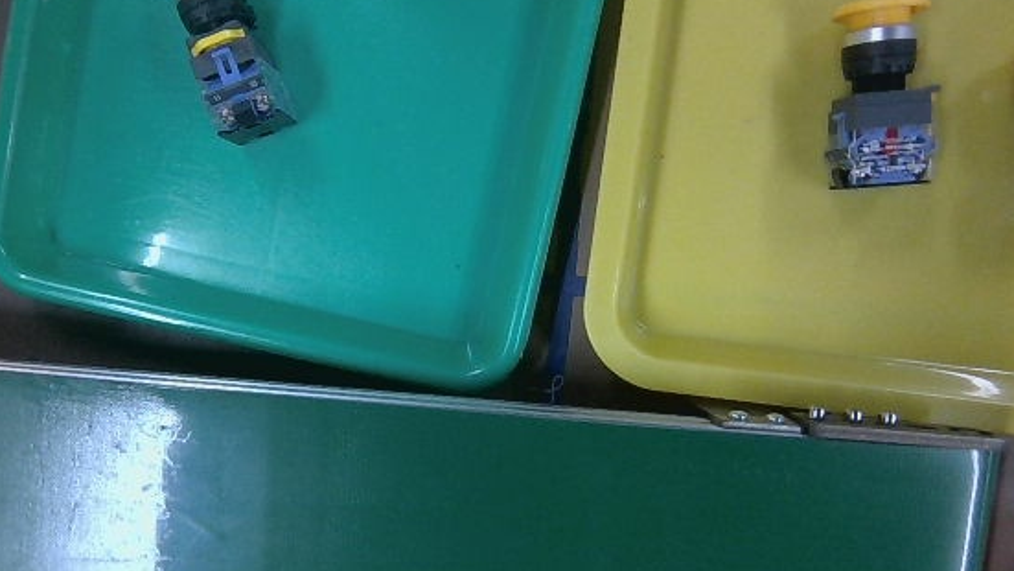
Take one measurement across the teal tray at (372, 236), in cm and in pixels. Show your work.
True size: about 25.1 cm
Opposite edges: (4, 62), (565, 155)
Apparent size = sqrt((565 - 4)^2 + (155 - 62)^2) = 569 px
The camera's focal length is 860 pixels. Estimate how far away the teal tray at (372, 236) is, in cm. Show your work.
Depth = focal length * true size / apparent size = 860 * 25.1 / 569 = 37.9 cm
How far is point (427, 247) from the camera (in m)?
0.400
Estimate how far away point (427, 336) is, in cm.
40.4
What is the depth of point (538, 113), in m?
0.382
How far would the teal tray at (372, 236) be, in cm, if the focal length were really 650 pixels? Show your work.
Depth = focal length * true size / apparent size = 650 * 25.1 / 569 = 28.7 cm
